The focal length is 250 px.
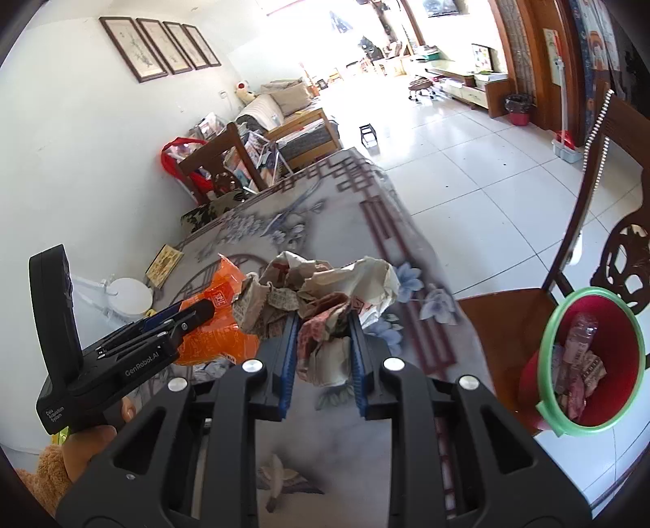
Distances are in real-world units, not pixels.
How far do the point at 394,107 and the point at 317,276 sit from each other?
3.392 metres

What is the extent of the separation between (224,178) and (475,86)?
8.229ft

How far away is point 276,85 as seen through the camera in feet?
9.689

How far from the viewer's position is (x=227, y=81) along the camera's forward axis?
2363 millimetres

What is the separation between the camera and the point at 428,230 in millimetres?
1317

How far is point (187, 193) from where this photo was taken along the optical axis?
1.237 m

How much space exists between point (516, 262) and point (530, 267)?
3.15 inches

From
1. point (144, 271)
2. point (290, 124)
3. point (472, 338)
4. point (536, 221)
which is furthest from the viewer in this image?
point (290, 124)

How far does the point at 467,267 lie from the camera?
1065 mm

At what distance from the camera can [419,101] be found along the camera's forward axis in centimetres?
257.3

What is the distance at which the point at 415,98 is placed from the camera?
2.569 metres

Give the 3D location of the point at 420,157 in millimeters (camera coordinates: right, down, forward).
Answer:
(776, -777, 1791)

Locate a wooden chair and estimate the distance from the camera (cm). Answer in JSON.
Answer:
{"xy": [512, 325], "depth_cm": 48.6}

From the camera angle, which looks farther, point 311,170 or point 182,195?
point 182,195

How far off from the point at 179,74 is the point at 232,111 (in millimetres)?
842

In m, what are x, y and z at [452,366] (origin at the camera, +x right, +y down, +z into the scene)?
(0.148, 0.128, 0.238)

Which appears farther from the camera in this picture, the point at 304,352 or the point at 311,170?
the point at 311,170

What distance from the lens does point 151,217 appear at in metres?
0.942
